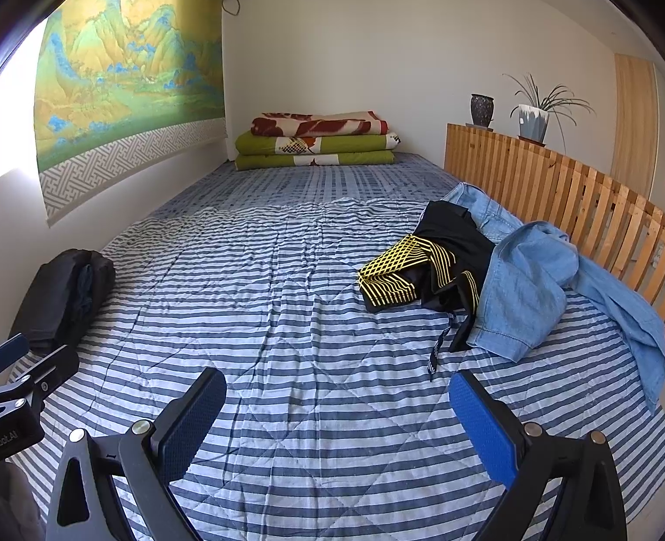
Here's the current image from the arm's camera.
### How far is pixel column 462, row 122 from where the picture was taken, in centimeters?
about 161.3cm

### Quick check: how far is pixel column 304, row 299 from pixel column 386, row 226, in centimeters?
about 32.3cm

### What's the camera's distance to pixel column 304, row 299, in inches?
about 17.0in

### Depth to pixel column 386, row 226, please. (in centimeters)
about 65.2cm

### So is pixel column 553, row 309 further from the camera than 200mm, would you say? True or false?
true

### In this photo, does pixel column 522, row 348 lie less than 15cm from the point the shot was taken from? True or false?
false

